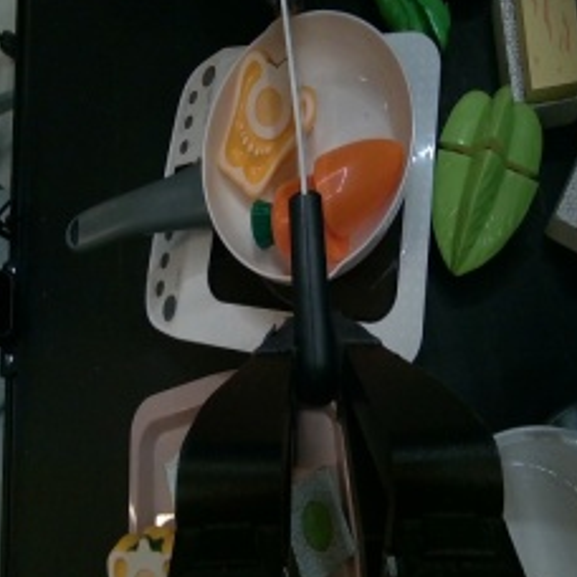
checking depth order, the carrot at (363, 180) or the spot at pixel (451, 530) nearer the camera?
The spot at pixel (451, 530).
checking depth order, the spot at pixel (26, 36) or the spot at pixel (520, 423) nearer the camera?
The spot at pixel (520, 423).
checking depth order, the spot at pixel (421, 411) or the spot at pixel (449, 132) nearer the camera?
The spot at pixel (421, 411).
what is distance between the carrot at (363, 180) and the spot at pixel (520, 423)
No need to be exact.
128 millimetres.
